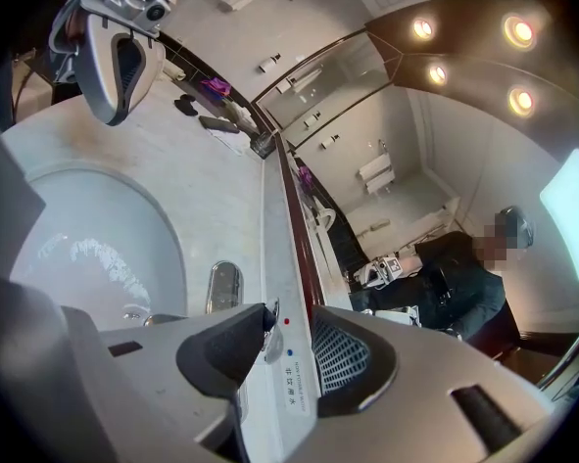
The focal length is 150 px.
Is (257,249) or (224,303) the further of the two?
(257,249)

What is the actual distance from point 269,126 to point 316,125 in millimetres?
512

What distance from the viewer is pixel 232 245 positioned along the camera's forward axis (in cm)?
30.3

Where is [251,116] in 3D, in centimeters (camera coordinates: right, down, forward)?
(-26.4, -78.9, 84.7)

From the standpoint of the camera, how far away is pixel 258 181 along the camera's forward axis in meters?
0.551

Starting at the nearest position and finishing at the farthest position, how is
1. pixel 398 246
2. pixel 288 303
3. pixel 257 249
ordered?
pixel 288 303, pixel 257 249, pixel 398 246

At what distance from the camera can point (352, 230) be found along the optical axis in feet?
5.684

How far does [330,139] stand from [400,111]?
768mm

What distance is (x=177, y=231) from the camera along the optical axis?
0.711ft

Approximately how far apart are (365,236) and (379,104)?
1351mm

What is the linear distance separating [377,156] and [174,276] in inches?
68.32

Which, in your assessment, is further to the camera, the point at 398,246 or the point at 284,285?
the point at 398,246

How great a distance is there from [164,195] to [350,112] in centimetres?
141.6

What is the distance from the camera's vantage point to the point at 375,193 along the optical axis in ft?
5.219

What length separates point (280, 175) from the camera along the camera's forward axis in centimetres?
50.3

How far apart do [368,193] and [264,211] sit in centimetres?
152.7

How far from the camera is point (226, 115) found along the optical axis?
0.639m

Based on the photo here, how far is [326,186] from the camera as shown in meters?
1.529

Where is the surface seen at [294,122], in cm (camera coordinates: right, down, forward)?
(4.1, -91.0, 106.9)

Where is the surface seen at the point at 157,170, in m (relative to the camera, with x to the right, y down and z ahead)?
(-0.263, -0.119, 0.222)

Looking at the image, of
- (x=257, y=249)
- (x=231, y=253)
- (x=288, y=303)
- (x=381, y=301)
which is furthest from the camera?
(x=381, y=301)

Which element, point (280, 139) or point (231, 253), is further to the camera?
point (280, 139)

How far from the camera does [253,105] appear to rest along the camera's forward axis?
2.815 ft
